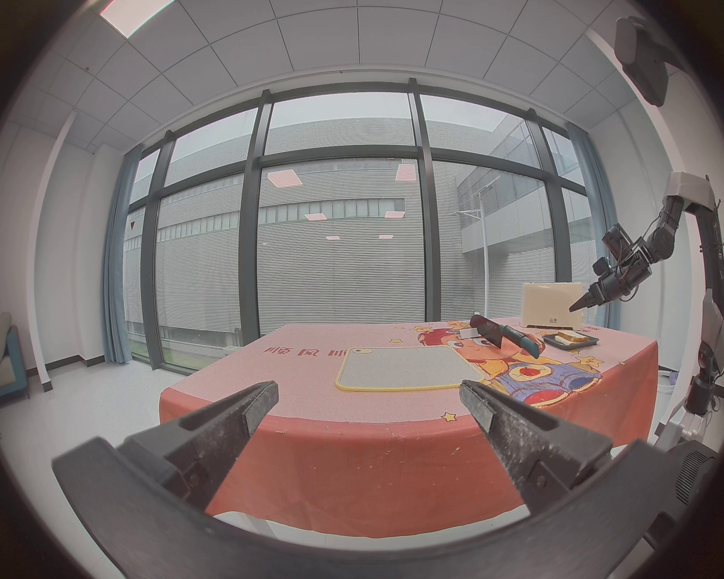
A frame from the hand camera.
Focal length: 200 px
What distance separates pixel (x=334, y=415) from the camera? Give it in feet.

0.8

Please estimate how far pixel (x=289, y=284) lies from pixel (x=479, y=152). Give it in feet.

6.7

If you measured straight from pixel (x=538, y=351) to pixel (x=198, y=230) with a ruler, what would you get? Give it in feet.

7.8

